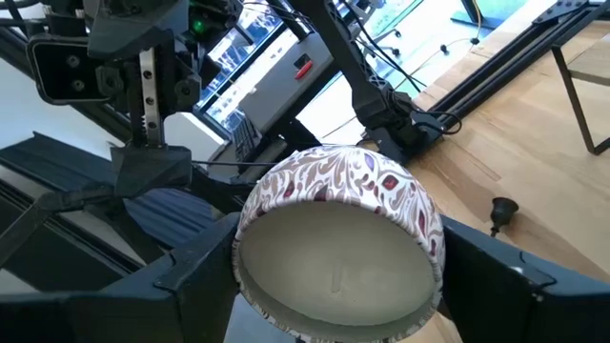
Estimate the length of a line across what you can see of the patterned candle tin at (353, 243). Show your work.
Real size ≈ 5.8 cm
Edge pixels: (233, 243), (444, 243)
Size in pixels = 444 − 233 = 211 px
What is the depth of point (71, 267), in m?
2.336
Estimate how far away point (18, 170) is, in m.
2.226
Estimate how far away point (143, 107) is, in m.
0.245
